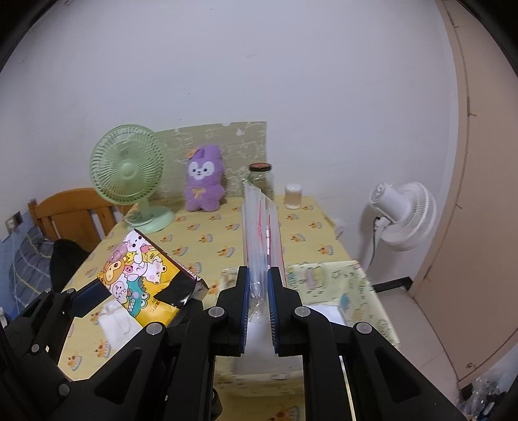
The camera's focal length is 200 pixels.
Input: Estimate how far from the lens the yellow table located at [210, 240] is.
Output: 509 millimeters
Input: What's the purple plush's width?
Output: 120 millimeters
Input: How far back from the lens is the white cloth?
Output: 219 millimeters
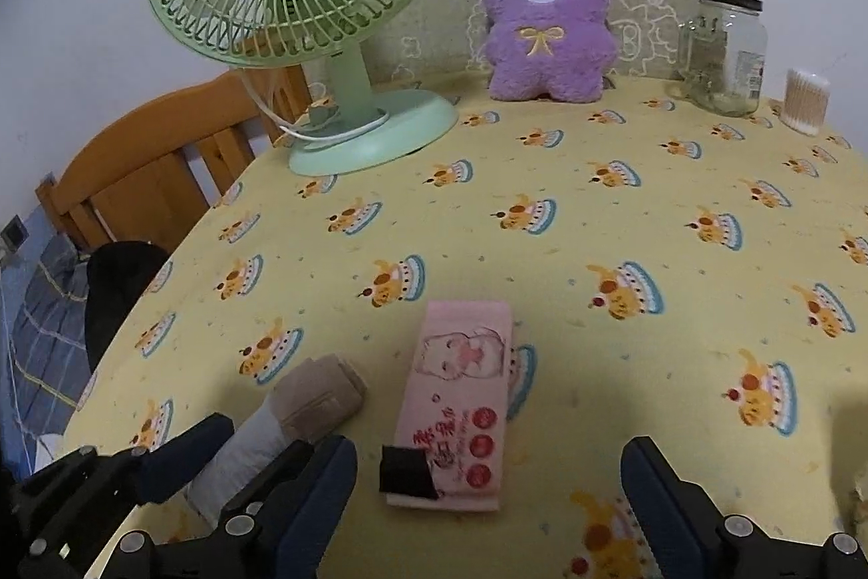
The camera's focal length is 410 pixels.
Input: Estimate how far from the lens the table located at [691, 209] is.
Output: 230 millimeters
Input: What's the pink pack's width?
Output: 40 millimeters
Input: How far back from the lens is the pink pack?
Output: 151 millimeters
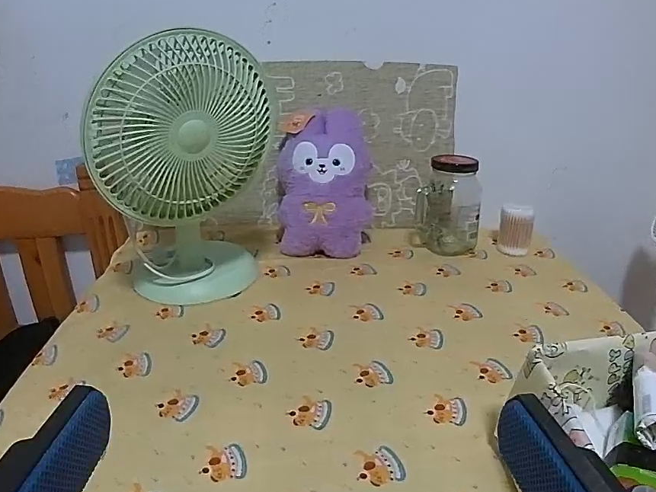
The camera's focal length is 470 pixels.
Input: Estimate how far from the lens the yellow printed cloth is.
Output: 480 millimeters
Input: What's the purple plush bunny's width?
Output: 130 millimeters
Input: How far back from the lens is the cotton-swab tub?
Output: 669 millimeters
